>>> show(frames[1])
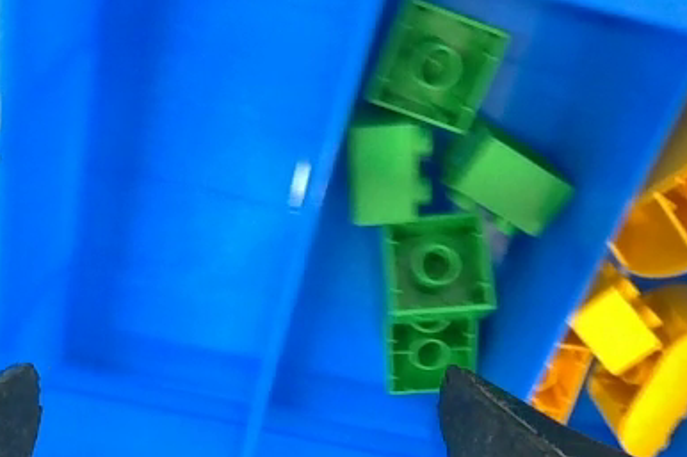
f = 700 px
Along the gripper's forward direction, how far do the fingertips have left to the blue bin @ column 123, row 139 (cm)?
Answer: 11.9
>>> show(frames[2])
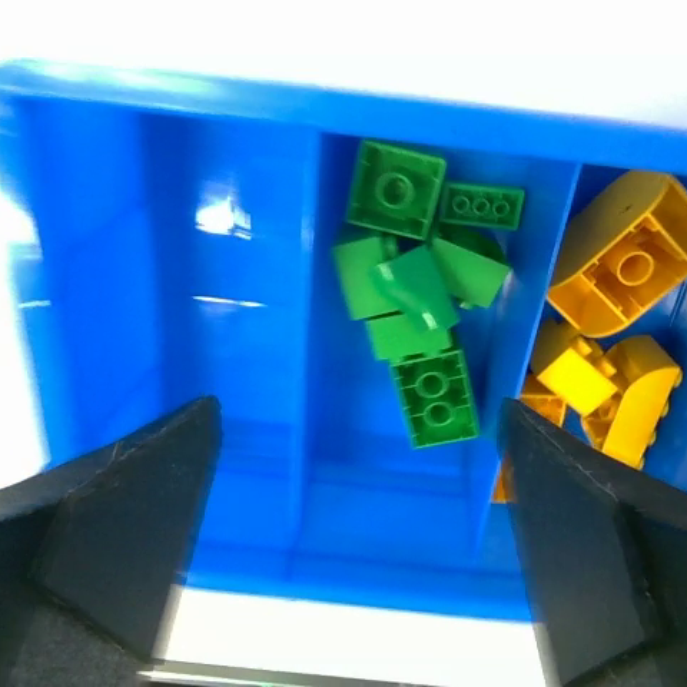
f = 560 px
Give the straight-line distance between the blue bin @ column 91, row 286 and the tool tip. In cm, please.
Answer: 12.3
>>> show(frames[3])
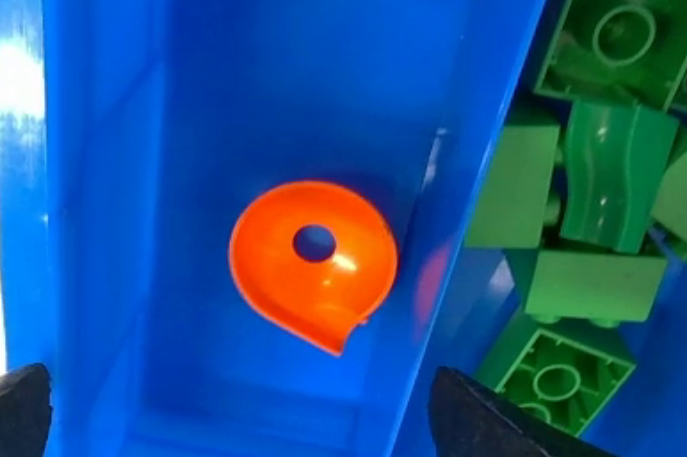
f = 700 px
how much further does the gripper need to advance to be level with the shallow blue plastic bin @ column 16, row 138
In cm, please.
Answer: 2.0
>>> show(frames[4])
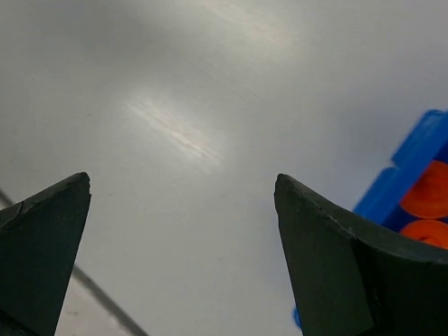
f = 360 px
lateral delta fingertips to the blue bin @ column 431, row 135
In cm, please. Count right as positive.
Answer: 15.7
